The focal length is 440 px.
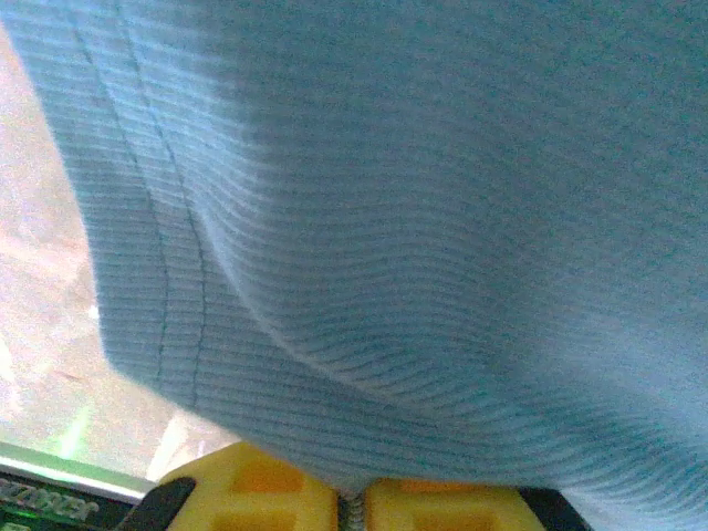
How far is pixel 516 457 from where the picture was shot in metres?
0.06

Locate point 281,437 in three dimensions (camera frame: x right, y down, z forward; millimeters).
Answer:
(-10, 25, 64)

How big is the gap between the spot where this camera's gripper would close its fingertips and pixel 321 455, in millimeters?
31

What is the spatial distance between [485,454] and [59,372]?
0.302 ft

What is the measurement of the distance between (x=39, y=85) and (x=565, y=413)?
0.271 ft

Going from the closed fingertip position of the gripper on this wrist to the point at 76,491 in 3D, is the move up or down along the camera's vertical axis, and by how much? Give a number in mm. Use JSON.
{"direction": "down", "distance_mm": 48}

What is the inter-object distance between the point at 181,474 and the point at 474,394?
0.04m

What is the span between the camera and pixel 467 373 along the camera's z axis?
0.06 m

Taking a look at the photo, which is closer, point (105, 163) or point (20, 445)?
point (105, 163)

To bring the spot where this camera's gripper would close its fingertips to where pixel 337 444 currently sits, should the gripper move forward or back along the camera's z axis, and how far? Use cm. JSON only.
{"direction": "back", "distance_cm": 3.1}

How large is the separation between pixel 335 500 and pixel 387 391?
18mm

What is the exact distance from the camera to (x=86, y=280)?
0.07m

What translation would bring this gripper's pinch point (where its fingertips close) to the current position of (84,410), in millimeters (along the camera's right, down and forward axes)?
(-68, 1, 16)

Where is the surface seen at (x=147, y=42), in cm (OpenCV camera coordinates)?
(-2.1, -2.3, 4.4)

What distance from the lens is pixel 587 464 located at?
0.211 feet

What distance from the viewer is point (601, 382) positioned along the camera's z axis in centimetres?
6.8

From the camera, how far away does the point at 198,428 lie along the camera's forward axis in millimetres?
108

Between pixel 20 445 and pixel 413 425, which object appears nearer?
pixel 413 425

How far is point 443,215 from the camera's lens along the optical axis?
0.178 ft

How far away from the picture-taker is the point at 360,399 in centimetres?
6.2

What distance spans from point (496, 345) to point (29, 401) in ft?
0.38

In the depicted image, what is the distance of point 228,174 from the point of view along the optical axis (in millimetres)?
52

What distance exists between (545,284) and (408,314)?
0.02 m

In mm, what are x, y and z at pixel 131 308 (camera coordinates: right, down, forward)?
(-32, 6, 64)

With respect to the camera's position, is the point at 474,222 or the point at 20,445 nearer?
the point at 474,222
